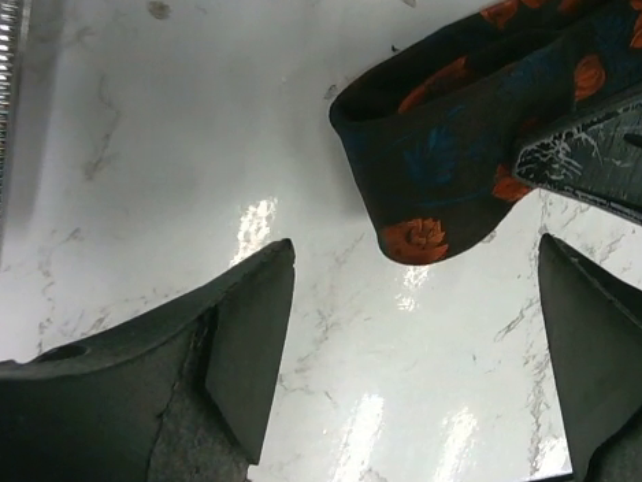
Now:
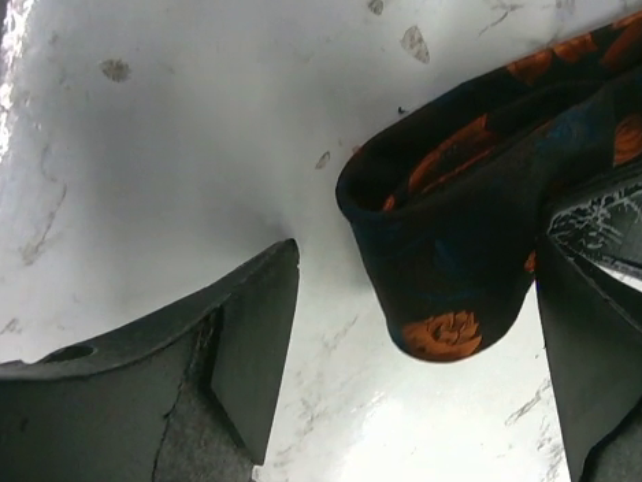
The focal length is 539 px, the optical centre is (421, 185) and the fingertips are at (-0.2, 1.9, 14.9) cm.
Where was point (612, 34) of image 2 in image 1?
out of view
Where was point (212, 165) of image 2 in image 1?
[238, 94]
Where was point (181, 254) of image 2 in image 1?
[213, 173]
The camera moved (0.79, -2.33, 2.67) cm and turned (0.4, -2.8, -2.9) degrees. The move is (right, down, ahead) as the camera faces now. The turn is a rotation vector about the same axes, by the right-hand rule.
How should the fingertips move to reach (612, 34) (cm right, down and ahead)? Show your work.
In image 1: out of view, so can't triangulate
Depth ≈ 16.7 cm
Right of the camera = (x − centre x) × depth / focal length = (612 − 421) × 16.7 / 539 = 5.9 cm
Down from the camera = (y − centre y) × depth / focal length = (34 − 185) × 16.7 / 539 = -4.7 cm
From the fingertips = (right, down, depth) − fingertips = (5.9, -4.7, 16.7) − (-0.2, 1.9, 14.9) = (6.1, -6.6, 1.8) cm
Between the fingers? no
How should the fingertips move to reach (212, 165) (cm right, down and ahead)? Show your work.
In image 1: (238, 94)
Lens distortion: small
Without the rotation = (238, 94) rotated by (-0.4, 2.8, 2.9) degrees = (272, 91)
Parallax in y = 91 − 165 = -74 px
Pixels from centre = 91 − 185 = -94 px
Depth = (focal length × move down − pixels from centre × move ahead) / parallax = (539 × (-2.33) − (-94) × 2.67) / (-74) = (-1255.87 − (-250.98)) / (-74) = -1004.89 / (-74) = 13.6 cm
Right of the camera = (x − centre x) × depth / focal length = (212 − 421) × 13.6 / 539 = -5.3 cm
Down from the camera = (y − centre y) × depth / focal length = (165 − 185) × 13.6 / 539 = -0.5 cm
From the fingertips = (right, down, depth) − fingertips = (-5.3, -0.5, 13.6) − (-0.2, 1.9, 14.9) = (-5.1, -2.4, -1.3) cm
Between the fingers? no
